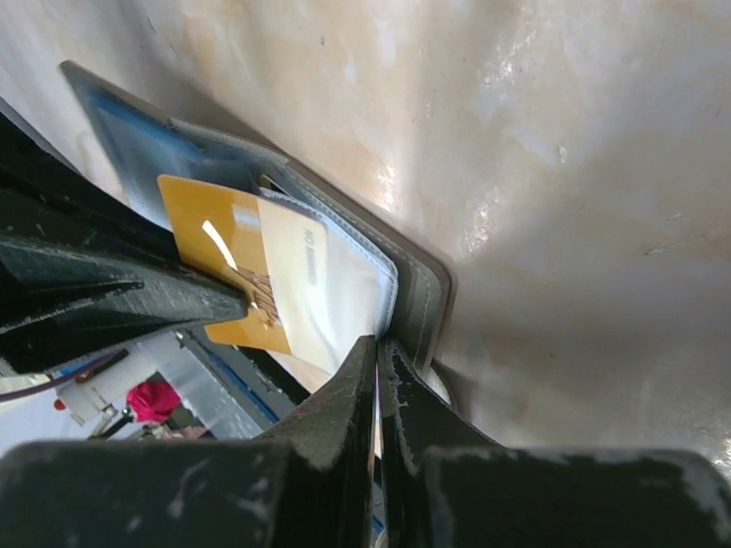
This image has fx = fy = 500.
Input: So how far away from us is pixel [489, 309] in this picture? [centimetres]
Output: Approximately 11.1 cm.
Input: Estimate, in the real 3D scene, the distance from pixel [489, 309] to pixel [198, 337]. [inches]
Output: Looks like 13.7 in.
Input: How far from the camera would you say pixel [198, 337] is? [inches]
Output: Looks like 16.3 in.
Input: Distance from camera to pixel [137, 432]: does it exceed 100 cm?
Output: yes
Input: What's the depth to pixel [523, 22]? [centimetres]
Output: 6.9 cm, roughly.
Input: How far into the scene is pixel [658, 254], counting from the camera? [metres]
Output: 0.072 m or so.
